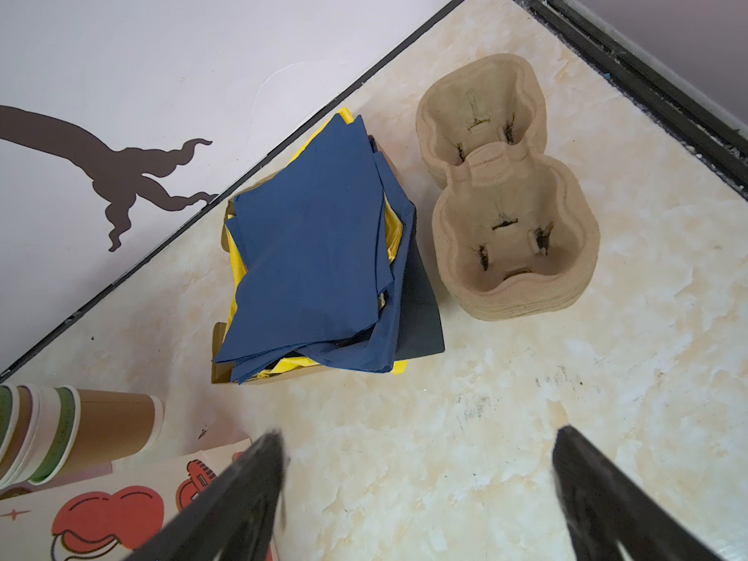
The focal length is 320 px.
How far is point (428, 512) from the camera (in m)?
0.263
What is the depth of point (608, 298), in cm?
25.9
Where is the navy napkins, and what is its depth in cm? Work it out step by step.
Pixel: (311, 253)
Opposite edges: (311, 140), (328, 367)
Size in pixels = √((328 - 311)² + (367 - 140)²) = 228 px
Actual size ≈ 22.2 cm
Distance from the camera = focal length × actual size / size in pixels = 320 × 22.2 / 228 = 31.2 cm
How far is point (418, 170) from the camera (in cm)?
36.4
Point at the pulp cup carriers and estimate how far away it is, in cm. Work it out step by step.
Pixel: (506, 194)
Opposite edges: (432, 220), (565, 165)
Size in pixels = √((565 - 432)² + (220 - 165)²) = 144 px
Actual size ≈ 10.1 cm
Distance from the camera = focal length × actual size / size in pixels = 320 × 10.1 / 144 = 22.4 cm
